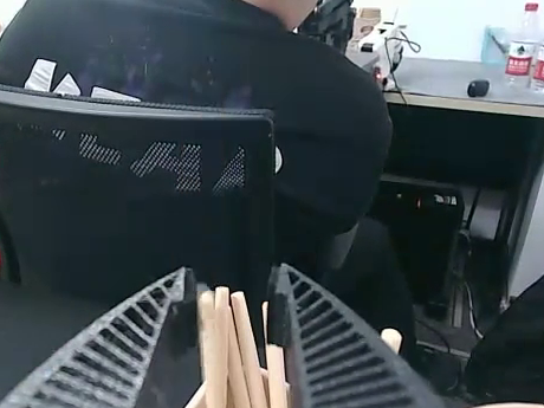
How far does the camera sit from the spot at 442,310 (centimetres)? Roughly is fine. 107 cm
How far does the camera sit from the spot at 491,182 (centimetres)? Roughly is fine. 103 cm
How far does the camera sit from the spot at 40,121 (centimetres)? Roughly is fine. 42 cm
